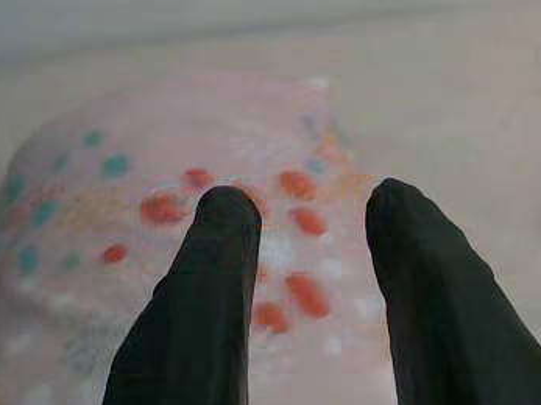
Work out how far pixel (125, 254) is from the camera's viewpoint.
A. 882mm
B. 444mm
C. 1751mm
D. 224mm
B
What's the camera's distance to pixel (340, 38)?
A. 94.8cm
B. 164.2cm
A
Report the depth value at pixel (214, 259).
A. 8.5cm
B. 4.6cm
A
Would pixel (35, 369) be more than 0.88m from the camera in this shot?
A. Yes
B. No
B
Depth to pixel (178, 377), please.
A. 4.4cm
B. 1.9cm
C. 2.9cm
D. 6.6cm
D
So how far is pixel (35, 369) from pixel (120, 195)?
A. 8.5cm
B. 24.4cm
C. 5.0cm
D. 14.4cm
D
